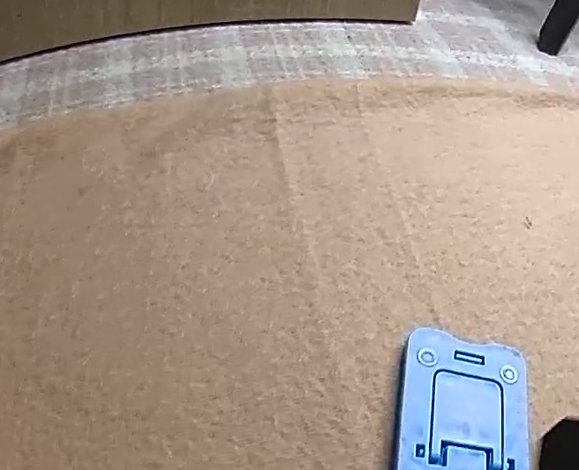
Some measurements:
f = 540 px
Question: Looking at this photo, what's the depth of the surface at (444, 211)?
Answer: 18.0 cm

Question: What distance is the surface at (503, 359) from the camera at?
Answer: 14.1 cm

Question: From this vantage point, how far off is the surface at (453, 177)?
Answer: 19.1 cm

